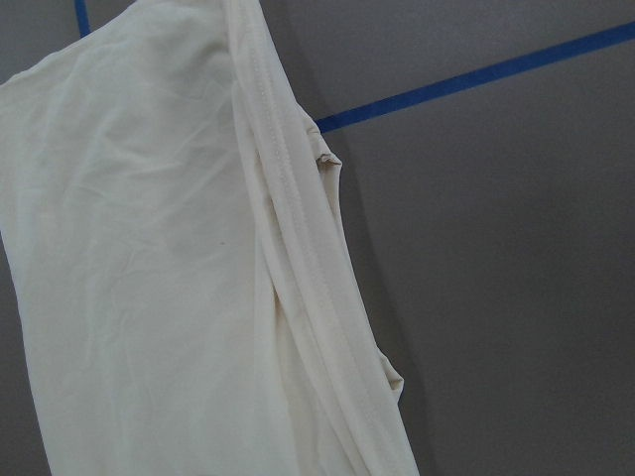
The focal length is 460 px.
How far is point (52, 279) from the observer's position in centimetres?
37.2

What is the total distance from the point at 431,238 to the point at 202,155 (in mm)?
175

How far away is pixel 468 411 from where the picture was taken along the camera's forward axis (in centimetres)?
28.6

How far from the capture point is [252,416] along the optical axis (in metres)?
0.316

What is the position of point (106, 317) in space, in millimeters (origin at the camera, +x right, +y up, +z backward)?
(-164, -63, -354)

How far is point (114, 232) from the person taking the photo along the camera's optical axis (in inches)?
13.81

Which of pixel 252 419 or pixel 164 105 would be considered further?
pixel 164 105

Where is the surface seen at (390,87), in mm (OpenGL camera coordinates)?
(48, 99, -305)

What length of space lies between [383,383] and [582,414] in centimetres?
11.7

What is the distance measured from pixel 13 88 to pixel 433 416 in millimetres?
418

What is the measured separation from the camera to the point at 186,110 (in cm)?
34.6

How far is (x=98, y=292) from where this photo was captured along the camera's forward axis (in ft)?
1.172

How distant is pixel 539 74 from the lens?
0.281 m

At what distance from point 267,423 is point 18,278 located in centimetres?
24.2

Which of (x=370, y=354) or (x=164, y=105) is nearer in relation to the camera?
(x=370, y=354)

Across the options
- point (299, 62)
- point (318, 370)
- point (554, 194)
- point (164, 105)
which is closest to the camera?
point (554, 194)

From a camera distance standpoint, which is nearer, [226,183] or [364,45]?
[364,45]

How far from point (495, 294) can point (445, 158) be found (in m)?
0.091

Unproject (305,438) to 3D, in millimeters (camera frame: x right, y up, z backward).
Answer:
(-9, -134, -305)

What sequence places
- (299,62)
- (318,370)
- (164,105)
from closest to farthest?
(318,370) < (299,62) < (164,105)

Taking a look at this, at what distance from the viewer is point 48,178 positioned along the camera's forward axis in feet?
1.215

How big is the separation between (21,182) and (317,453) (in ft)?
1.038

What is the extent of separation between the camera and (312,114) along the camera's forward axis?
0.321 m
